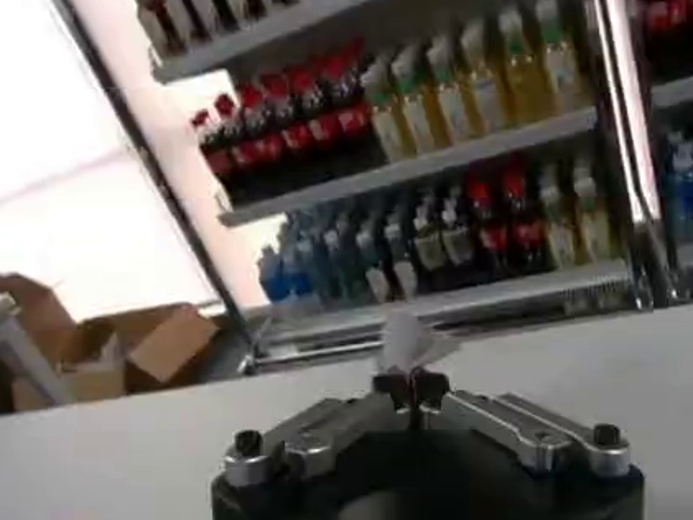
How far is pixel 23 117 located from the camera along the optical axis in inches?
89.19

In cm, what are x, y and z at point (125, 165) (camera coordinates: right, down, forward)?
(-85.7, -36.9, 222.1)

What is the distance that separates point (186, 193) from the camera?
2177 millimetres

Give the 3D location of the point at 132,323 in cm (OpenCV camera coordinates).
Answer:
(-93.7, 28.0, 248.9)

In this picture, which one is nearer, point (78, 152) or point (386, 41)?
point (386, 41)

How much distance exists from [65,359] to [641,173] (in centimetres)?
248.7

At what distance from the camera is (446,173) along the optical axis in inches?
53.35

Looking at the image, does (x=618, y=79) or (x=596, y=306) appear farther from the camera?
(x=596, y=306)

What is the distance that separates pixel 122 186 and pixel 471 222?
161.6 centimetres

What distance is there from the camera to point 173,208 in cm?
219.0

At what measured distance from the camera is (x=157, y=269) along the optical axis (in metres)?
2.450

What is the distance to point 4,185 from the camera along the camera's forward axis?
2.475 meters

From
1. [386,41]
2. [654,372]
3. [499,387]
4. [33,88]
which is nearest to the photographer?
[654,372]

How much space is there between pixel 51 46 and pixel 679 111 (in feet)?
6.770

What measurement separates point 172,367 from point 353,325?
1.071 m

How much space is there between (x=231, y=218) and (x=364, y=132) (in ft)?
1.337

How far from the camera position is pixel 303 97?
1.192 m

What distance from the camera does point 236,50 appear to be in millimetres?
1179

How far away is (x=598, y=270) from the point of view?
110.1 centimetres

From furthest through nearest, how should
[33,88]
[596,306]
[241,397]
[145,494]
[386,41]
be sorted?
1. [33,88]
2. [386,41]
3. [596,306]
4. [241,397]
5. [145,494]

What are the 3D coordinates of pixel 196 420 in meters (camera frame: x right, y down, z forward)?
(-0.126, 0.136, 0.474)

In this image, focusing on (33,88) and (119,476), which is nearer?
(119,476)

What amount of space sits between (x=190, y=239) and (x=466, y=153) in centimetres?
143.8
